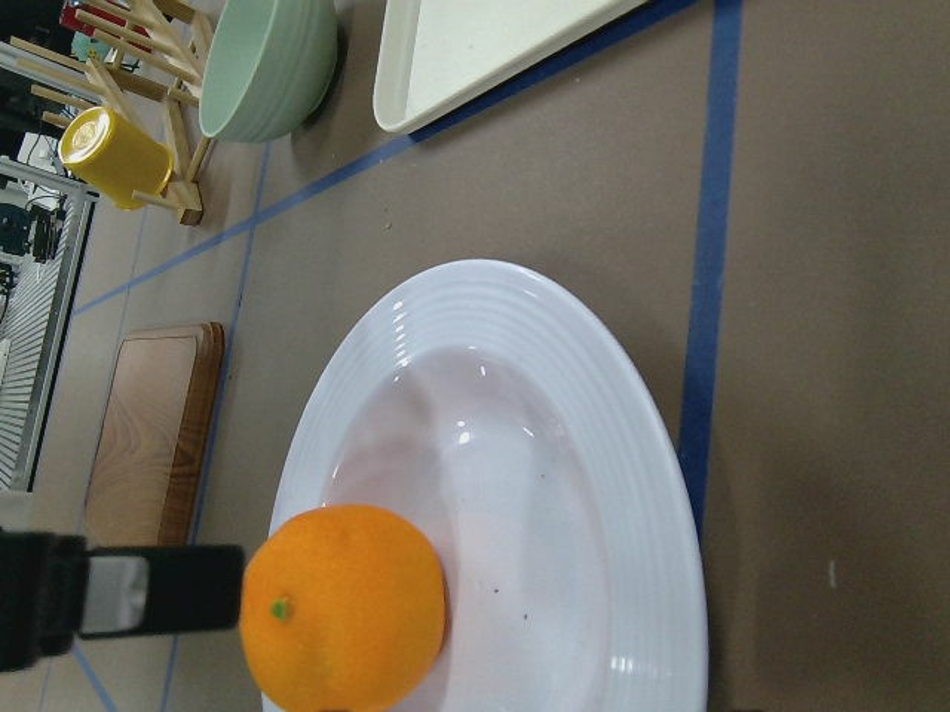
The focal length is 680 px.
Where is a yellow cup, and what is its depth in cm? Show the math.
Pixel: (104, 149)
Edge pixels: (95, 187), (136, 128)
Span in the image = sqrt((136 - 95)^2 + (187 - 128)^2) = 72 px
Real span: about 6.5 cm
Depth = focal length * real span / span in the image = 680 * 6.5 / 72 = 61.4 cm
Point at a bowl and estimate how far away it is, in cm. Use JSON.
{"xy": [272, 58], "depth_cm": 40.2}
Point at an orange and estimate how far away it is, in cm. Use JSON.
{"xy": [345, 589], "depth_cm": 22.1}
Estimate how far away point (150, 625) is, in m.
0.165
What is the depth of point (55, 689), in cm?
73.6
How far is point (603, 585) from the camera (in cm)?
20.0
